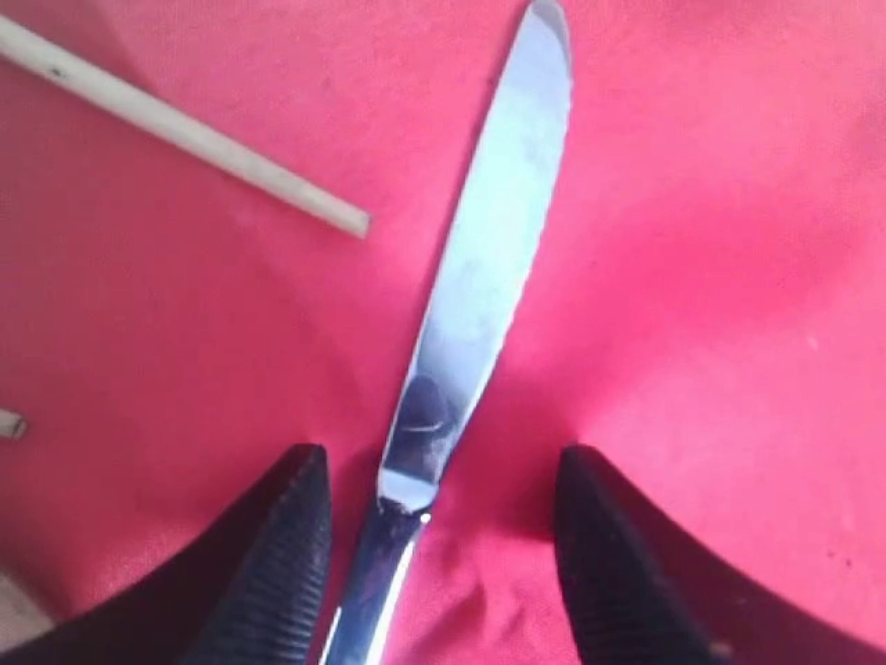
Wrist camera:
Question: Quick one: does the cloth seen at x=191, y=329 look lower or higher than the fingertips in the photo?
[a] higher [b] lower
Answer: [a] higher

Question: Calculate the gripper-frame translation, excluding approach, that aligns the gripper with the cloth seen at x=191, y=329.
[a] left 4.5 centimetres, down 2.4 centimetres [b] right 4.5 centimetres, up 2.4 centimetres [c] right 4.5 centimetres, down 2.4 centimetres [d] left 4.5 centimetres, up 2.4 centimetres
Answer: [d] left 4.5 centimetres, up 2.4 centimetres

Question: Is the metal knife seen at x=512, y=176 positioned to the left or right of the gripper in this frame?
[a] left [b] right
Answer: [b] right

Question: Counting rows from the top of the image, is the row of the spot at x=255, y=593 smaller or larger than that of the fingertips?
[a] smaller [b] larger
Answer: [b] larger

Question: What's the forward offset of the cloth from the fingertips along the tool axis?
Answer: 1.5 centimetres.

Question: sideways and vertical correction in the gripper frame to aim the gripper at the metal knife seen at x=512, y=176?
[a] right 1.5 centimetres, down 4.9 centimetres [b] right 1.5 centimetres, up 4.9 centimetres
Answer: [b] right 1.5 centimetres, up 4.9 centimetres

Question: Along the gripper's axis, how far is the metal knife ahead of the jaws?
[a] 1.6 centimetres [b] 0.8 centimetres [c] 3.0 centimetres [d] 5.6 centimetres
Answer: [c] 3.0 centimetres

